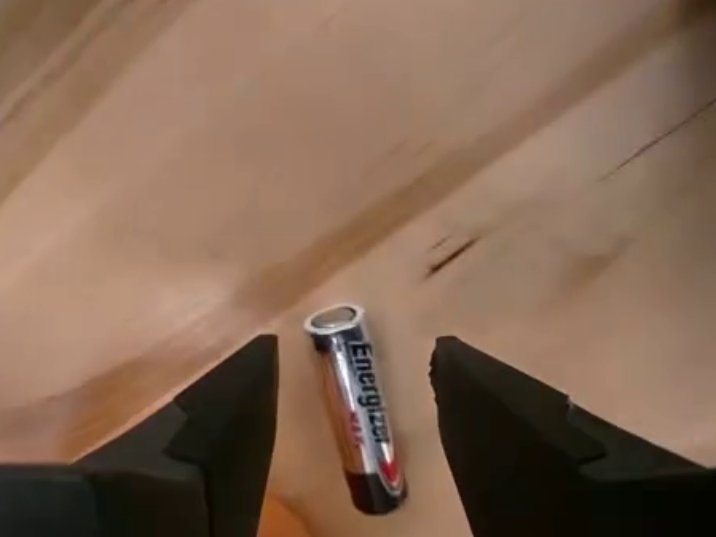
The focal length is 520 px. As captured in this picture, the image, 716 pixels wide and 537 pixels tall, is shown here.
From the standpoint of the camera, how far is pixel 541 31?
10.4cm

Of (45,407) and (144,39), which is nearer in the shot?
(144,39)

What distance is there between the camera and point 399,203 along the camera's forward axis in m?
0.11

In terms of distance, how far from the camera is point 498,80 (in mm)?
106

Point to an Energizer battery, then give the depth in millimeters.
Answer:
[354,407], 115 millimeters

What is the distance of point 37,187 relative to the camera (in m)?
0.11

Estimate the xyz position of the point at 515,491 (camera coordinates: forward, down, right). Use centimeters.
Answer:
(7.2, 3.0, 2.1)

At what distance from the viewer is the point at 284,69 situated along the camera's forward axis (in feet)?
0.35

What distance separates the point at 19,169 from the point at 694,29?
0.470ft

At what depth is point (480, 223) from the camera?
0.12m

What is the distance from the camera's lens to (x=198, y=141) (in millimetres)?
110

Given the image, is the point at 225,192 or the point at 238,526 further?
the point at 225,192

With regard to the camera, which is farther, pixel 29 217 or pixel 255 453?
pixel 29 217

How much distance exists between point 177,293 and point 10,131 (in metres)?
0.05

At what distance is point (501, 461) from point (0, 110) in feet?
0.40

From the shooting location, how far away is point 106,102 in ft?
0.35

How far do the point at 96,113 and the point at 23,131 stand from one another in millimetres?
18

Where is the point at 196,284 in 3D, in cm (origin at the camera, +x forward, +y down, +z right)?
(12.0, 0.4, -3.8)
